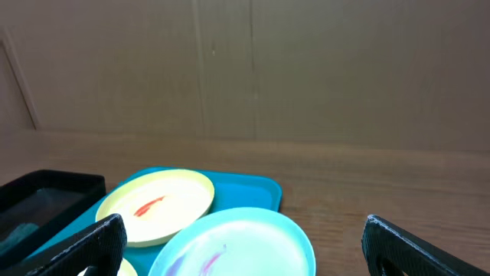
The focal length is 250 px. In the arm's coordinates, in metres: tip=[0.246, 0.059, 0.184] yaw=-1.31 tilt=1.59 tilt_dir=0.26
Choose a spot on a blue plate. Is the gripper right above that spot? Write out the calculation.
Blue plate: at (238, 244)
Where the gripper would land: below the picture
Offset right in the picture ≈ -0.020 m
Offset up in the picture ≈ 0.166 m
Picture right, in the arm's axes = (cos(yaw), sin(yaw)) = (cos(-1.31), sin(-1.31)) = (0.258, -0.966)
Picture up, in the arm's axes = (-sin(yaw), cos(yaw)) = (0.966, 0.258)
Move = offset right × picture right + offset up × picture up = -0.020 × (0.258, -0.966) + 0.166 × (0.966, 0.258) = (0.155, 0.062) m
New position = tip + move = (0.246, 0.059) + (0.155, 0.062) = (0.401, 0.121) m
Distance to move = √(0.155² + 0.062²) = 0.167 m
Lined up (within 0.02 m)? 0.167 ≥ 0.02, so no
